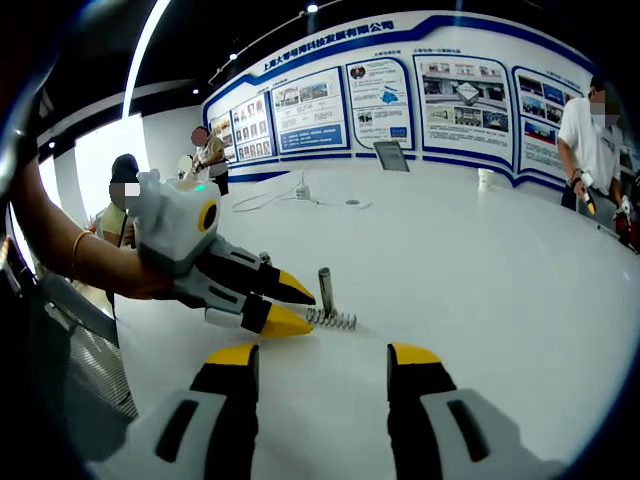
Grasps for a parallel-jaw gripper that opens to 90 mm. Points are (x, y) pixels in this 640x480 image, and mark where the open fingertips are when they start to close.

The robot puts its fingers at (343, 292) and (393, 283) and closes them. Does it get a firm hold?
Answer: No

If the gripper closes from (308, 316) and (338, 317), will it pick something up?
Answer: No

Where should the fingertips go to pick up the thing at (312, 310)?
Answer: [[302, 304], [349, 286]]

